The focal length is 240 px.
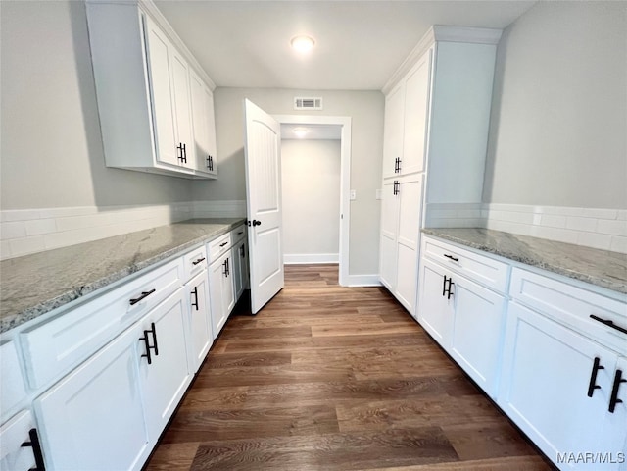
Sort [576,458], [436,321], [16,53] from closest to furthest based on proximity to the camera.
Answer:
[576,458], [16,53], [436,321]

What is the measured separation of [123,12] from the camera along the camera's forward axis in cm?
145

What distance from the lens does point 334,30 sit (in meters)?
1.78

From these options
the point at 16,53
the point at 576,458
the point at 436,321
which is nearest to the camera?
the point at 576,458

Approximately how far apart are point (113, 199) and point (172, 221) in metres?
0.76

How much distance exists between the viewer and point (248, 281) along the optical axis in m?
2.93

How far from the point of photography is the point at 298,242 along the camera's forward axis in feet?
14.0

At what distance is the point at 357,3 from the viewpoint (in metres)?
1.55

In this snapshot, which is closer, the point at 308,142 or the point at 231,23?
the point at 231,23

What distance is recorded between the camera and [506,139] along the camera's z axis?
5.92ft

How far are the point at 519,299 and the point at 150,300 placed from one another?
1.69m

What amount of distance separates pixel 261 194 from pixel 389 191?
141cm

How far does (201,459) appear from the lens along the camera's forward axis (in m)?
1.10

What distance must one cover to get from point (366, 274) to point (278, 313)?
126 centimetres

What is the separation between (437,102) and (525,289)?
149 cm

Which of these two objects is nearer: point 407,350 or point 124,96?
point 124,96

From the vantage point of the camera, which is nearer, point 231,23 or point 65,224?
point 65,224

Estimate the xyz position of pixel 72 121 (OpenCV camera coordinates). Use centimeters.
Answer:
(-134, -64, 135)

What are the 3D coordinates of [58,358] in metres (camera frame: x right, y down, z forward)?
(-0.69, 0.33, 0.65)

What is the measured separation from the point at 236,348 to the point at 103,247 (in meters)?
1.13

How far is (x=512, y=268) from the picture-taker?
3.90 ft

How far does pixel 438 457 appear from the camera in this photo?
111cm

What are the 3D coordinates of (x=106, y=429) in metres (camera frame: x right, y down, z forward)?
(-0.69, 0.65, 0.81)
